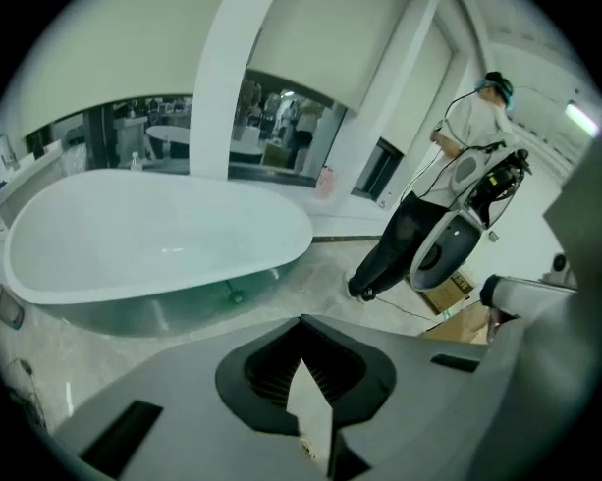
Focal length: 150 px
Q: Depth of the spot at pixel (229, 323) from the viewer?
A: 694 mm
Q: Depth of the spot at pixel (240, 199) from the viewer?
A: 775 mm
Q: Depth of the spot at pixel (317, 143) from the viewer?
A: 1135 mm
Q: Depth of the spot at pixel (331, 273) from the viewer?
A: 1224 mm
Q: Depth of the spot at pixel (382, 113) from the viewer?
A: 726 mm
